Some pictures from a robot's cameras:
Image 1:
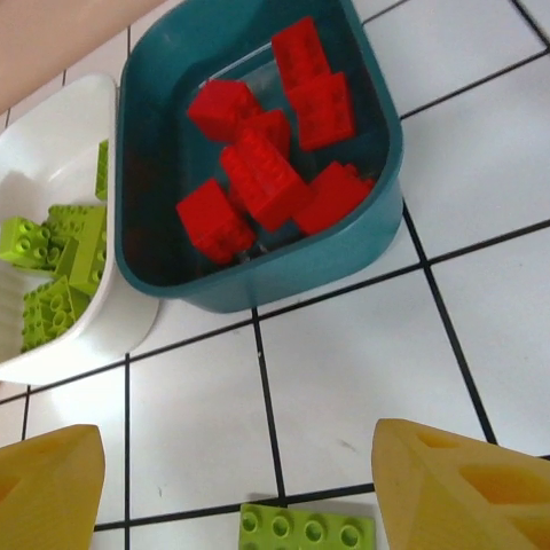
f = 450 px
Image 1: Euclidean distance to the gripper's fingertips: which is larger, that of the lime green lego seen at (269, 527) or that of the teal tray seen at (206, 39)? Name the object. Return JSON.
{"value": "teal tray"}
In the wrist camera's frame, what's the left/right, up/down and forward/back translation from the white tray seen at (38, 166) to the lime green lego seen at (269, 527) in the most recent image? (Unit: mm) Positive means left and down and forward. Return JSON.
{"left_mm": -201, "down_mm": 225, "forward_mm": -223}
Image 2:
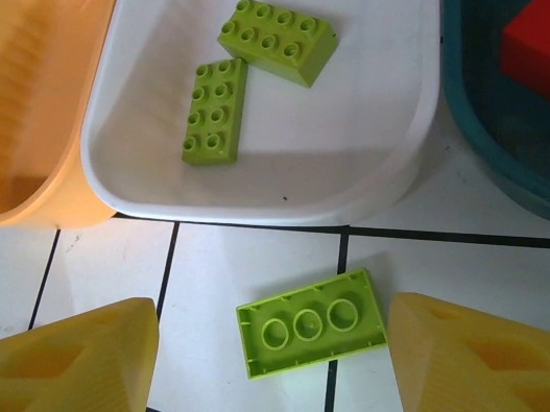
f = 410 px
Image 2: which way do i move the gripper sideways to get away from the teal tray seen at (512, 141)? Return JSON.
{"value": "left"}
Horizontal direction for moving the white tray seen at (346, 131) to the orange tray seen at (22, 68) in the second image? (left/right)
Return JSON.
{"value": "left"}
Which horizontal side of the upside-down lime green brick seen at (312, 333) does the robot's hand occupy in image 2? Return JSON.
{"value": "left"}
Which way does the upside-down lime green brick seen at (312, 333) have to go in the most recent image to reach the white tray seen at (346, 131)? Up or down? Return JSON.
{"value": "up"}
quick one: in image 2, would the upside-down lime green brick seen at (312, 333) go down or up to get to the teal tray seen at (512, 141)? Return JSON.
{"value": "up"}
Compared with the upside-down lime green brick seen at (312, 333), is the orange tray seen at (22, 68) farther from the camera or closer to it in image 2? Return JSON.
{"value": "farther"}
